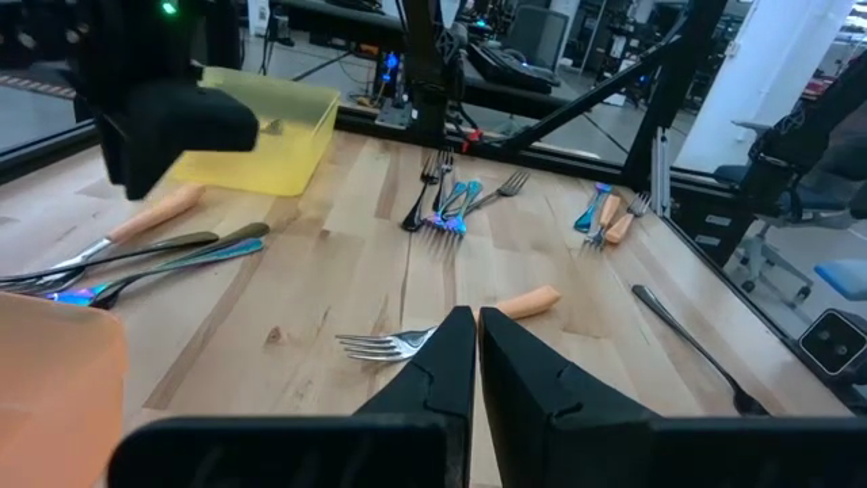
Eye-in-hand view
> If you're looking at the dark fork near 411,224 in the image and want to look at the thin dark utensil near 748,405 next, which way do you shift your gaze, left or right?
right
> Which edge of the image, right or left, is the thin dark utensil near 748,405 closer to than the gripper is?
right
